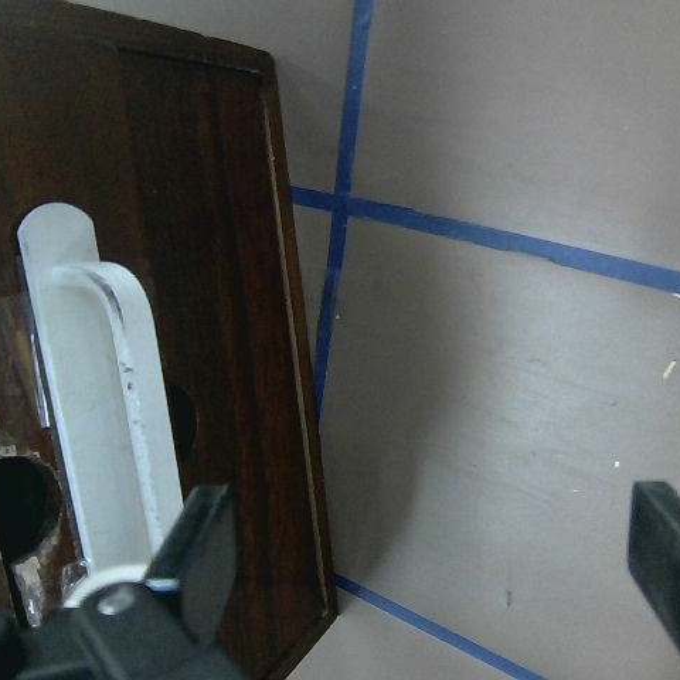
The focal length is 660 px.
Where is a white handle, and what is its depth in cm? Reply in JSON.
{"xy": [91, 305], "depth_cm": 22.9}
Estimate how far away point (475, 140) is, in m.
0.315
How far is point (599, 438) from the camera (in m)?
0.321
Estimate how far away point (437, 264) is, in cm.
33.9
